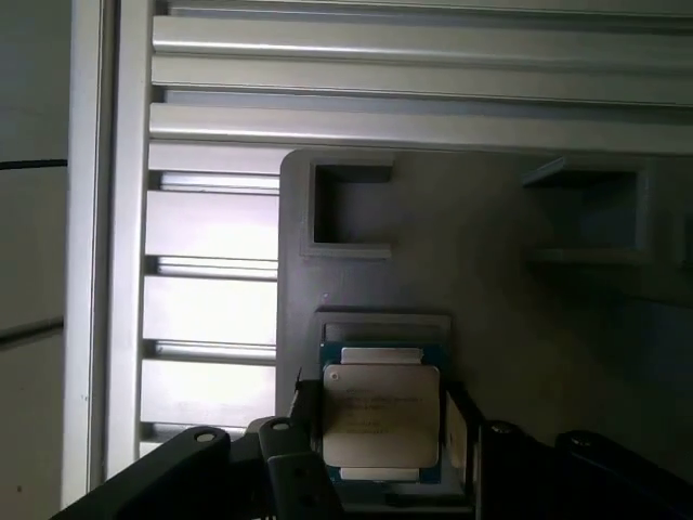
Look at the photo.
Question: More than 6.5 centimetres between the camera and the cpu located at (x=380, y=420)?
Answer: Yes

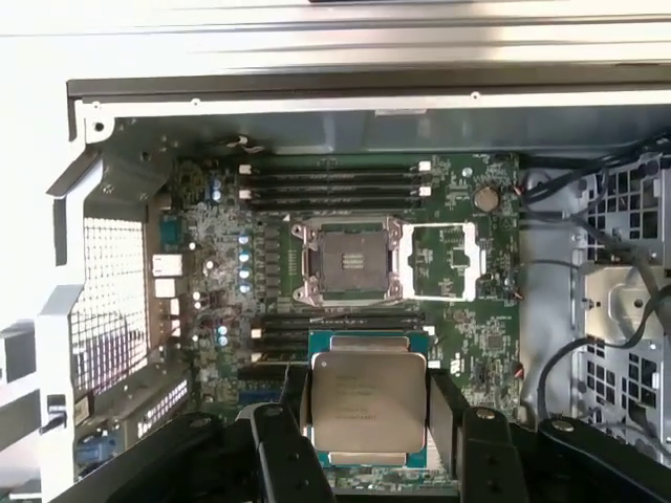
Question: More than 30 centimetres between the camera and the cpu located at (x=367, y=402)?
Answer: No

